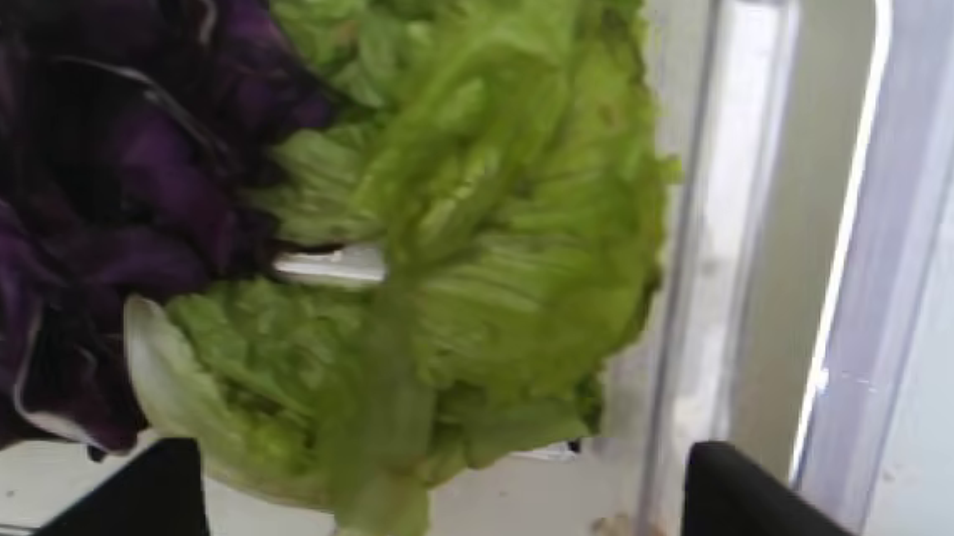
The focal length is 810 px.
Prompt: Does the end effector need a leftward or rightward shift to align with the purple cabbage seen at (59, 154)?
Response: left

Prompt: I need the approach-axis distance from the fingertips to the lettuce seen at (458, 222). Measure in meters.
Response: 0.060 m

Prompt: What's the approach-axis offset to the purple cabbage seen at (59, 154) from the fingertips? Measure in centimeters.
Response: 6.2 cm

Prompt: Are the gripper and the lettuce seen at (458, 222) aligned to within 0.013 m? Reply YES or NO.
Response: NO

